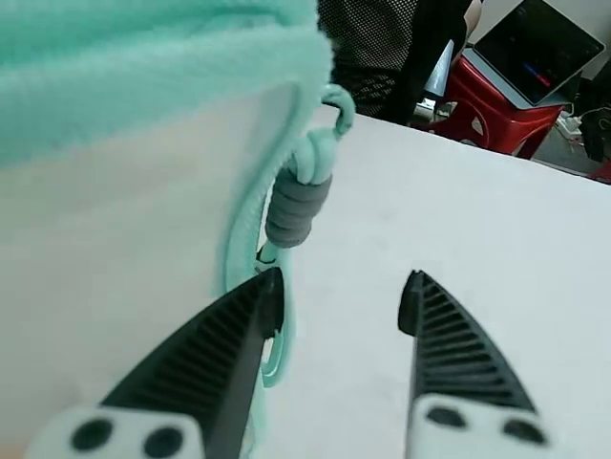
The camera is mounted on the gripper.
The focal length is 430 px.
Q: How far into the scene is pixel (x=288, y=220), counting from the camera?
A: 0.149m
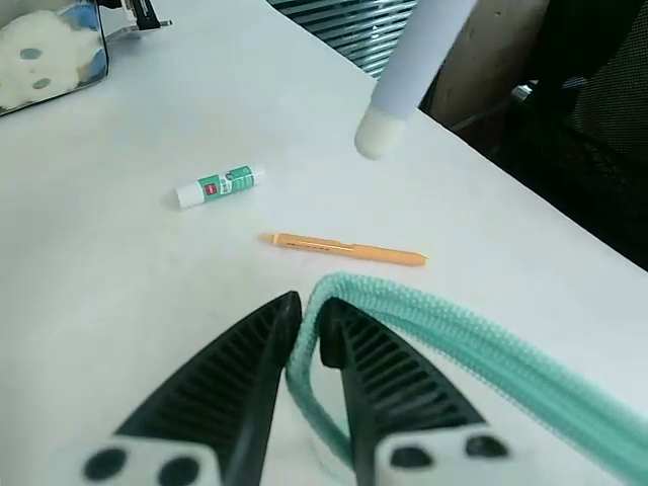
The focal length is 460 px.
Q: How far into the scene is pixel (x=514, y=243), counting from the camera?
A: 0.341m
